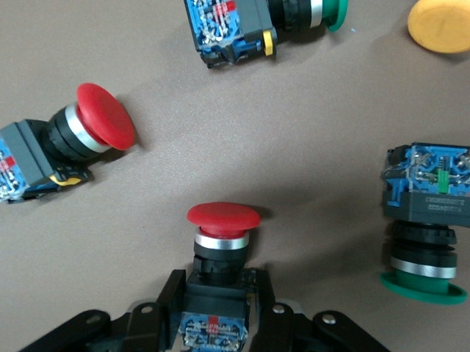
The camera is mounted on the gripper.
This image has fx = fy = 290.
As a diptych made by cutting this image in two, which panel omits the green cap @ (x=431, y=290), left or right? left
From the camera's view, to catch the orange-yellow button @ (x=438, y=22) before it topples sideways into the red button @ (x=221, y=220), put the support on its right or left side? left
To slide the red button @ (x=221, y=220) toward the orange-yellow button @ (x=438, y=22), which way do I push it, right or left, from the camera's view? right
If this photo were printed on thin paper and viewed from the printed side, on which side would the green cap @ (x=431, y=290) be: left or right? right
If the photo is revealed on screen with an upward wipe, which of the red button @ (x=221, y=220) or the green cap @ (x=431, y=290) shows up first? the green cap
